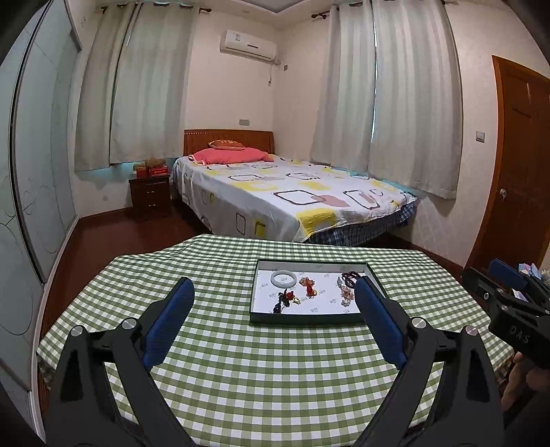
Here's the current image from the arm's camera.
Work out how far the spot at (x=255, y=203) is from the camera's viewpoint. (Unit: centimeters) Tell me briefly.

The spot at (x=255, y=203) sits 100.8 cm from the camera.

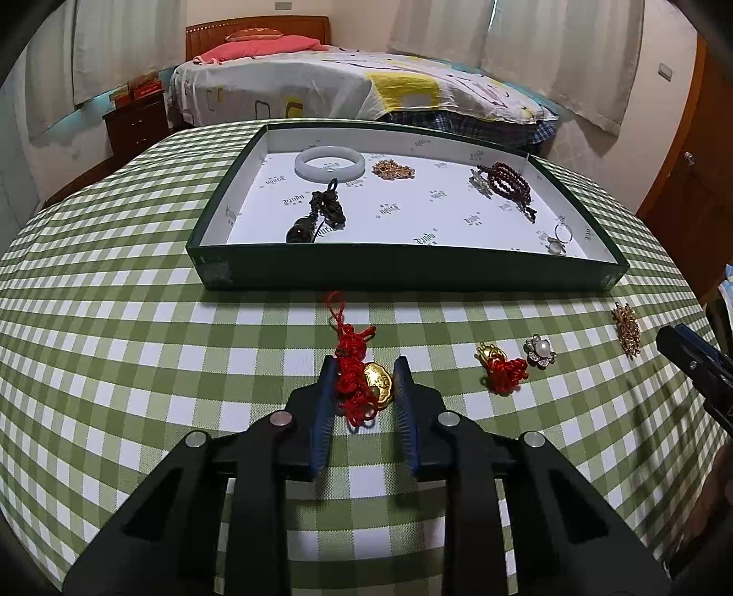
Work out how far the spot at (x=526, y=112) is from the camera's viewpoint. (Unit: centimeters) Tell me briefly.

The spot at (x=526, y=112) sits 91.2 cm from the camera.

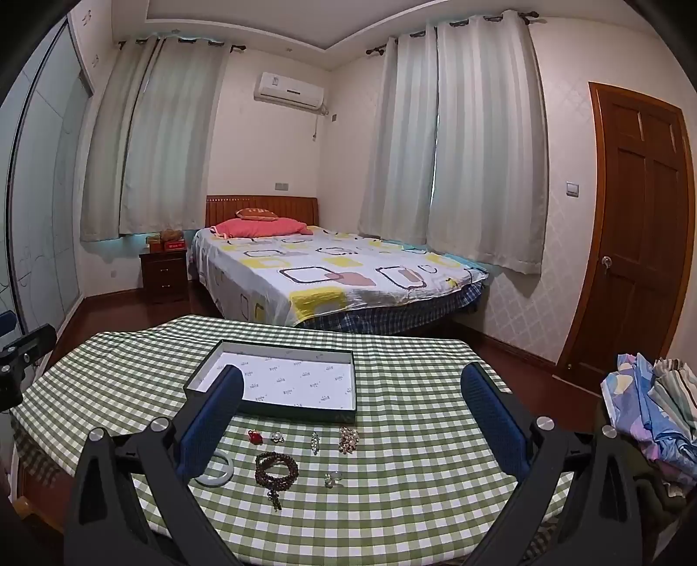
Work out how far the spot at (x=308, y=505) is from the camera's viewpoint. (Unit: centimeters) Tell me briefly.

The spot at (x=308, y=505) sits 26.4 cm from the camera.

